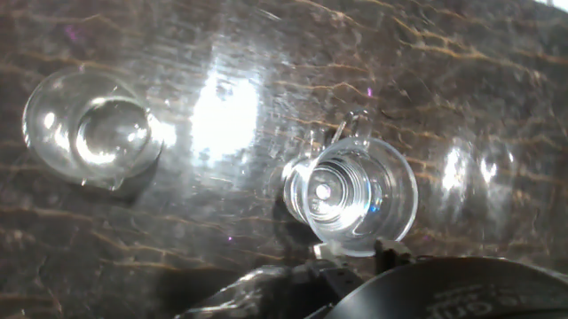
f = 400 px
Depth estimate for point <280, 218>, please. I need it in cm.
42 centimeters

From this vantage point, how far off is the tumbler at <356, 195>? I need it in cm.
40 centimeters

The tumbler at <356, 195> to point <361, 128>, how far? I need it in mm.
82 millimeters

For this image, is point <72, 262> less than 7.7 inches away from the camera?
No

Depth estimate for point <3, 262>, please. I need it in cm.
37 centimeters

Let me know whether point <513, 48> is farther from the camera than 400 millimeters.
Yes

